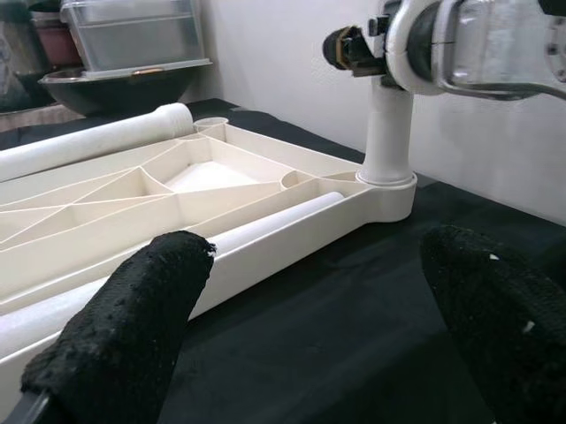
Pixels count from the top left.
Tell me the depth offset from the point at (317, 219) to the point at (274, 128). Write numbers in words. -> thirty-seven centimetres
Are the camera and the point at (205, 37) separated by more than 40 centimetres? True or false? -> true
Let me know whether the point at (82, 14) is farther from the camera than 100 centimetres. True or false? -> false
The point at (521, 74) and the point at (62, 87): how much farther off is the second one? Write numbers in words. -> sixty-two centimetres
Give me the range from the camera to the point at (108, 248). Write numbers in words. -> thirty centimetres
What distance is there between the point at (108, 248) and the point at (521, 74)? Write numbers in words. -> thirty-one centimetres
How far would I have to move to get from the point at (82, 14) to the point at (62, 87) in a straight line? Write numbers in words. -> seventeen centimetres
